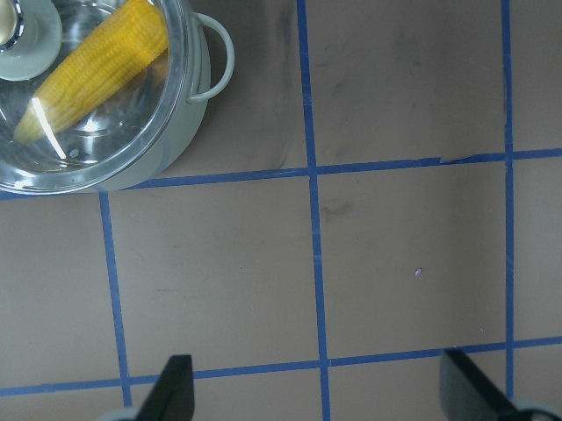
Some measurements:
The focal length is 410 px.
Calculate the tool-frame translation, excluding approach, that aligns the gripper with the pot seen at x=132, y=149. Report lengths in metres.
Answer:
Aligning the claw with the pot seen at x=132, y=149 in the gripper's own frame takes 0.138 metres left and 0.092 metres up.
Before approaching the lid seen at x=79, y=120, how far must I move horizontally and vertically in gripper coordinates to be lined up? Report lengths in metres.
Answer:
In the gripper frame, pointing the fingers straight at the lid seen at x=79, y=120 calls for a shift of 0.211 metres left and 0.124 metres up.
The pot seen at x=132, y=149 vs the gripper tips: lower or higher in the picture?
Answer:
In the picture, the pot seen at x=132, y=149 appears higher than the gripper tips.
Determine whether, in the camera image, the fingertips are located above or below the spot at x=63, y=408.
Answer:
In the camera image, the fingertips are above the spot at x=63, y=408.
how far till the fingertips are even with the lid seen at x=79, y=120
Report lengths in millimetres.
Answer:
For the fingertips to be even with the lid seen at x=79, y=120, the arm must advance 247 millimetres.
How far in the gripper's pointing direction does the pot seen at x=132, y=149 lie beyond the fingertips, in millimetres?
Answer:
Only counting the approach direction, the pot seen at x=132, y=149 is forward of the fingertip plane by 186 millimetres.
